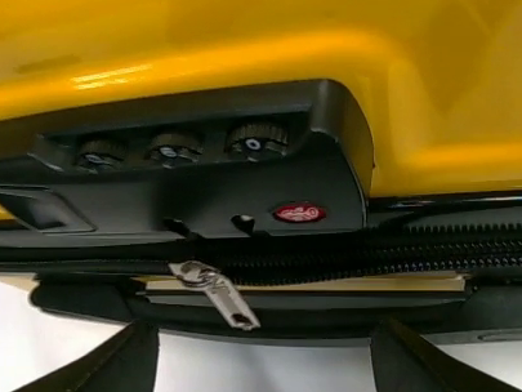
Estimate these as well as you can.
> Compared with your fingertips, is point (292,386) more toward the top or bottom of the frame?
Bottom
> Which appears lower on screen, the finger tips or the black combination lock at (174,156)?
The finger tips
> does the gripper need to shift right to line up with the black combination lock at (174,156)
No
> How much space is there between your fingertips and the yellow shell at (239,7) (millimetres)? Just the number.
96
